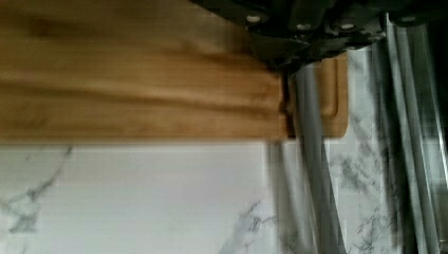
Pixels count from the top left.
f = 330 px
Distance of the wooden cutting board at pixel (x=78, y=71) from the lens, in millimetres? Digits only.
117
